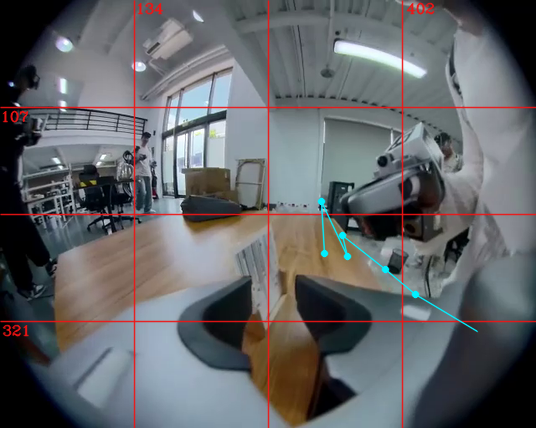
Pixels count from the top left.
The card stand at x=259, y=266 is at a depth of 0.17 m.
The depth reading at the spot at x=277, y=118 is 2.48 m.
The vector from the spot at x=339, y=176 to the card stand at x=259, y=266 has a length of 3.01 m.
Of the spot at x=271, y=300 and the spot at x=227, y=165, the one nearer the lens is the spot at x=271, y=300.
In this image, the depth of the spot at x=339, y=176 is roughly 2.57 m.
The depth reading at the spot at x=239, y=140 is 2.79 m.
